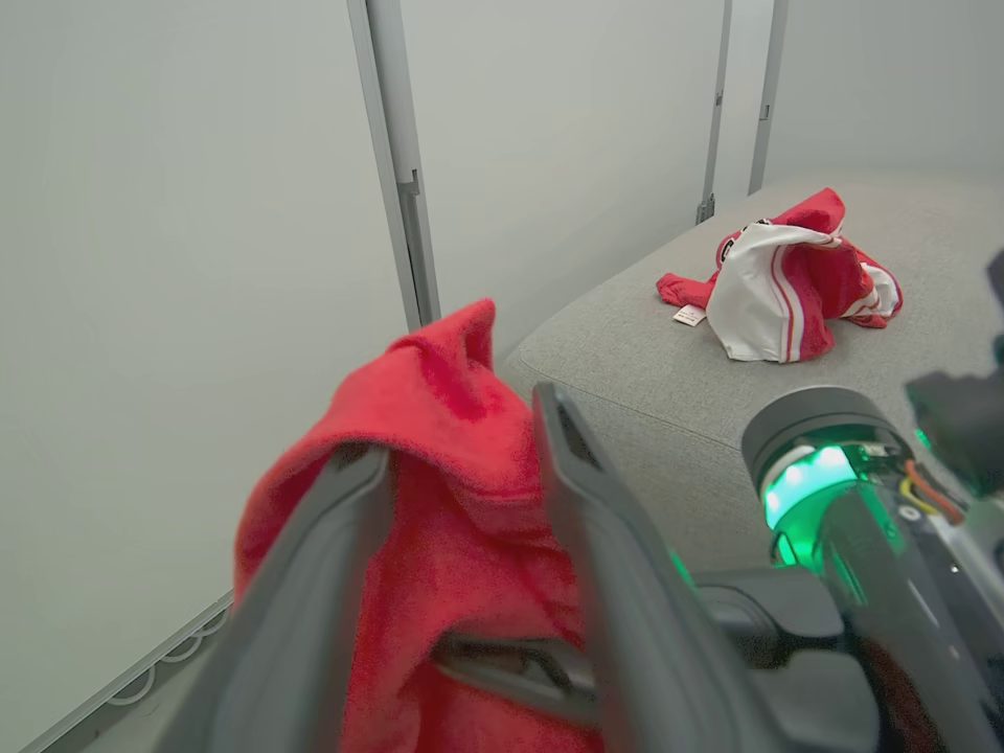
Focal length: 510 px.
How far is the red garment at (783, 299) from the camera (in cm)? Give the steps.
Actual size ~ 12.9 cm
Edge pixels: (748, 225), (811, 358)
Size in pixels = sqrt((811 - 748)**2 + (358 - 225)**2) = 147 px
Depth = focal length * actual size / size in pixels = 510 * 12.9 / 147 = 44.8 cm
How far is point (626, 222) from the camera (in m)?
1.19
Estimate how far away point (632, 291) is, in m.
0.63
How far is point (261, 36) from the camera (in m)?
0.51
